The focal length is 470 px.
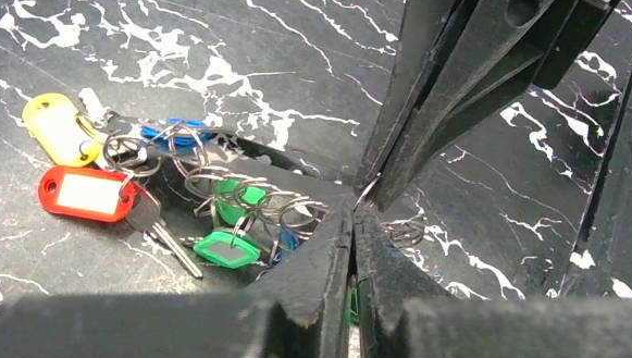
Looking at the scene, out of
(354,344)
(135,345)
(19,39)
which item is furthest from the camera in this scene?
(19,39)

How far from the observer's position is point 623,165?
1.082ft

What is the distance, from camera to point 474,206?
0.924ft

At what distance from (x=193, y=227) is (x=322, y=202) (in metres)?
0.087

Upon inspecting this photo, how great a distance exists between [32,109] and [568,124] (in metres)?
0.338

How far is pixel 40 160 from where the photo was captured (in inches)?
9.33

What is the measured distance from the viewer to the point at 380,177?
6.21 inches

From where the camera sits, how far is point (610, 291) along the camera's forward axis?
11.02 inches

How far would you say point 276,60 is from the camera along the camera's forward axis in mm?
294

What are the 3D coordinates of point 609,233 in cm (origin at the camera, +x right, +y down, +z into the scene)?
(19.9, 3.7, 30.1)

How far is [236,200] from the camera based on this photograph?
187mm

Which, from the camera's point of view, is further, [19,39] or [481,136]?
[481,136]

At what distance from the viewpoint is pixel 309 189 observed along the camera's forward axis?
186mm

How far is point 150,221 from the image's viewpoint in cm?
23.1

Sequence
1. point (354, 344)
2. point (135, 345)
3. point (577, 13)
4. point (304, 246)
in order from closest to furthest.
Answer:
point (135, 345) < point (304, 246) < point (577, 13) < point (354, 344)

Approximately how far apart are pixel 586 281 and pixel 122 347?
12.27 inches

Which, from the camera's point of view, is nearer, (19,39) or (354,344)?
(354,344)

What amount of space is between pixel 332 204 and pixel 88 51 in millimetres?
177

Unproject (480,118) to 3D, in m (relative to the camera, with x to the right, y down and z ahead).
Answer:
(0.062, -0.023, 0.171)

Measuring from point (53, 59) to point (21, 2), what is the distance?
0.140 feet

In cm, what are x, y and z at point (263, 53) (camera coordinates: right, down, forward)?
(-3.2, -7.8, 29.4)

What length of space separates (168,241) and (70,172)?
5.3 cm

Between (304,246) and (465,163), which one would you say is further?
(465,163)
